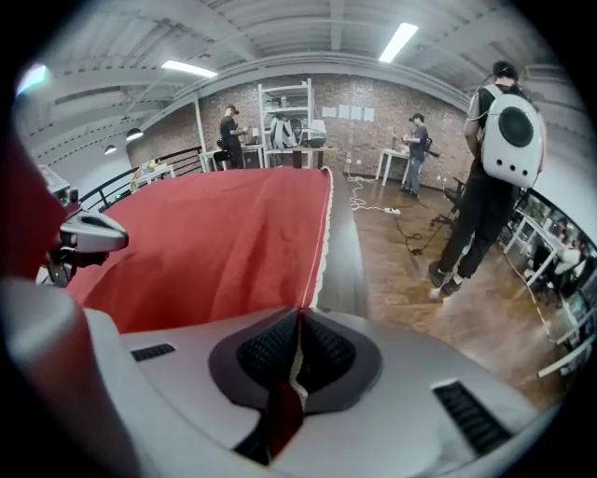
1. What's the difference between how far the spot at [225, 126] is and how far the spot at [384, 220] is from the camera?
59 cm
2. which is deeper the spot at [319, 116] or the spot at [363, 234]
the spot at [319, 116]
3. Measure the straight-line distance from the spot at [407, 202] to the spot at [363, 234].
154 cm
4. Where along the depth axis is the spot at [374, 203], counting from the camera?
204 cm
